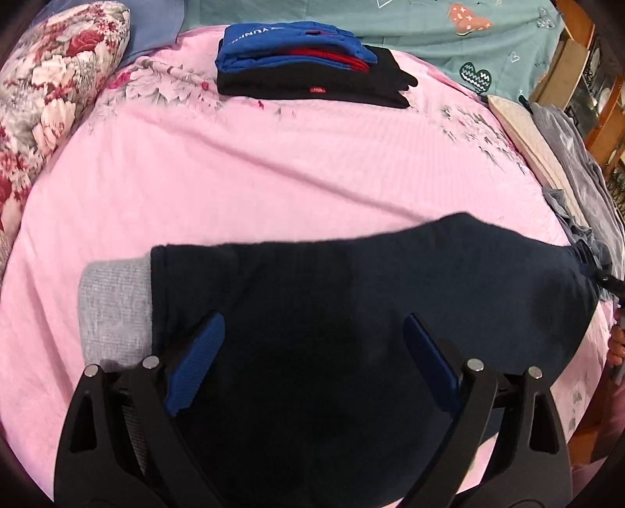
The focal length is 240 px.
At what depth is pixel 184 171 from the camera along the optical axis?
171 mm

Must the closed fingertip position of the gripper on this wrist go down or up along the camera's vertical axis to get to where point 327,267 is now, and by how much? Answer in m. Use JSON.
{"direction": "up", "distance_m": 0.024}

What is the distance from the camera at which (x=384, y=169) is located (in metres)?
0.22

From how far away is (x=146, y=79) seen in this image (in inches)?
9.16

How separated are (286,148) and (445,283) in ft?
0.56

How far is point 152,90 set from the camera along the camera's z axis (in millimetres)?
223

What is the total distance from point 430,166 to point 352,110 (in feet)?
0.40

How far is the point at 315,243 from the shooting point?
14.0cm

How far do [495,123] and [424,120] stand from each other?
1.347 ft

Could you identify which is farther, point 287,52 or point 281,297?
point 287,52

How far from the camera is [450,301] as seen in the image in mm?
140

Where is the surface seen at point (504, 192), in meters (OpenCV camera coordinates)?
(0.297, -0.086, 0.276)

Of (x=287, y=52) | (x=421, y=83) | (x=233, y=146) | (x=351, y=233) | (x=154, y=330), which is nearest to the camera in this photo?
(x=154, y=330)

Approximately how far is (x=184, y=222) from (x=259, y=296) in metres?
0.08

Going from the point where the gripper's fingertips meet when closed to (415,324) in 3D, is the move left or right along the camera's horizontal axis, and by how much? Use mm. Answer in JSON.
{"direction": "right", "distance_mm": 47}

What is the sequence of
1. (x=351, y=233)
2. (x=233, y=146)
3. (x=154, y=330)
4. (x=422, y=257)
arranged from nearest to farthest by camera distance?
(x=154, y=330)
(x=422, y=257)
(x=351, y=233)
(x=233, y=146)

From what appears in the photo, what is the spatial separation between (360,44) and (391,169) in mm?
262

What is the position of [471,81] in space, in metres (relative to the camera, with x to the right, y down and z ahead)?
(0.522, -0.549, 0.509)

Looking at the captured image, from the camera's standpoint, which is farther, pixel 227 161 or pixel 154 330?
pixel 227 161

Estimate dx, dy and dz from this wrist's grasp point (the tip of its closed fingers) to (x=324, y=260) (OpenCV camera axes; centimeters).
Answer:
(0.7, -2.9, 0.5)

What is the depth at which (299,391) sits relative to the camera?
0.342 ft

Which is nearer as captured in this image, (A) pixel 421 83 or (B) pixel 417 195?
(B) pixel 417 195

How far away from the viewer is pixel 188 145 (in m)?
0.19

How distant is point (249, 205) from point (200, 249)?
0.186 ft

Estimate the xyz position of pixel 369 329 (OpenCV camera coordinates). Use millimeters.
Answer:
(31, 43, 122)

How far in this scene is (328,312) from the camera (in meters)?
0.12

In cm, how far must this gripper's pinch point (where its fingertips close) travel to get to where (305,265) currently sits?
2.6
